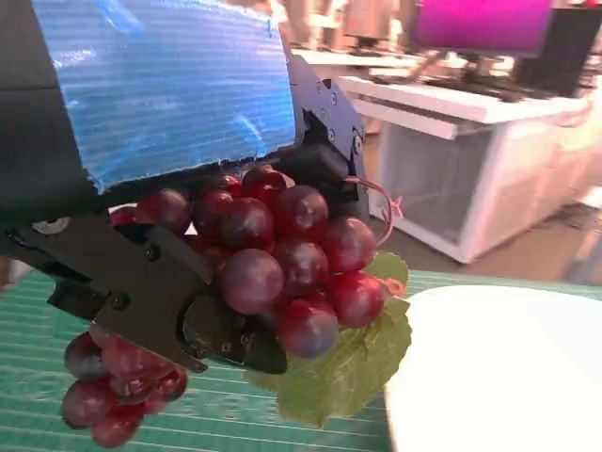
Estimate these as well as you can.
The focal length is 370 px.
### How far away from the viewer does the spot at x=210, y=411 sit in millimeters? No need to be exact.
234 mm.

### How far away from the viewer does the spot at x=570, y=300 sit in millimeters? No need to be exact.
305 mm.

### How far away from the viewer does the spot at x=540, y=392 sit in millimeters? No need to be exact.
268 mm.

### How far away from the viewer does the spot at x=31, y=285 sit in millimeters? No need to be exact.
328 mm.

### How far away from the viewer does the spot at x=280, y=428 sit in millimeters? No need to be exact.
228 mm.

